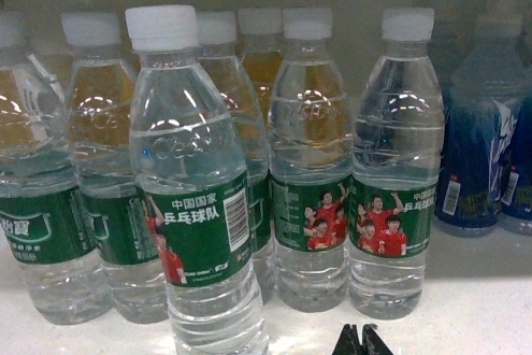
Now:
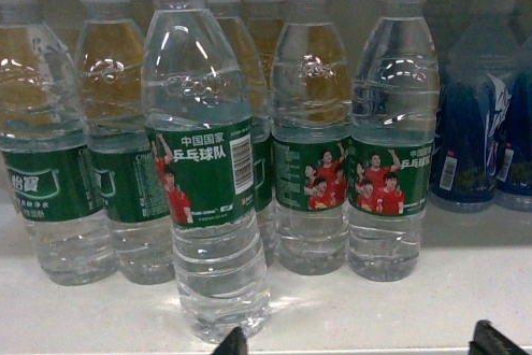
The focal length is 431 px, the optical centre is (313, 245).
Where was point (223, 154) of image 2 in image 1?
[216, 214]
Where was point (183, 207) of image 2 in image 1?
[176, 268]
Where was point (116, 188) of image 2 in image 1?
[109, 232]
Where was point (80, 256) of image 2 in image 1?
[74, 296]
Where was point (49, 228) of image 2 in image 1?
[42, 269]
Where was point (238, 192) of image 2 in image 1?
[233, 249]
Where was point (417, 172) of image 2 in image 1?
[421, 214]
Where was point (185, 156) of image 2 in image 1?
[176, 219]
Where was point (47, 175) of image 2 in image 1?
[38, 219]
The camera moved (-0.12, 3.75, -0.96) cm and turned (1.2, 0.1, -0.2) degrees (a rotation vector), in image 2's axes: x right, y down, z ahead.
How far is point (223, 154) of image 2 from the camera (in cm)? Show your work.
Same point in image 1: (216, 214)
Lens distortion: small
With the camera's turn undone = (216, 214) rotated by (-1.2, -0.1, 0.2) degrees = (215, 223)
Disparity in y = 223 - 154 = 69 px
Pixels from centre = 223 - 245 = -22 px
Depth = (focal length · move down - pixels from centre · move ahead) / disparity = (431 · 3.75 - (-22) · (-0.96)) / 69 = (1616.25 - 21.12) / 69 = 1595.13 / 69 = 23.1 cm
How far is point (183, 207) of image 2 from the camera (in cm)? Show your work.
Same point in image 1: (176, 268)
Lens distortion: small
With the camera's turn undone = (176, 268) rotated by (-1.2, -0.1, 0.2) degrees = (175, 277)
Disparity in y = 277 - 207 = 70 px
Pixels from centre = 277 - 245 = 32 px
Depth = (focal length · move down - pixels from centre · move ahead) / disparity = (431 · 3.75 - 32 · (-0.96)) / 70 = (1616.25 - (-30.72)) / 70 = 1646.97 / 70 = 23.5 cm
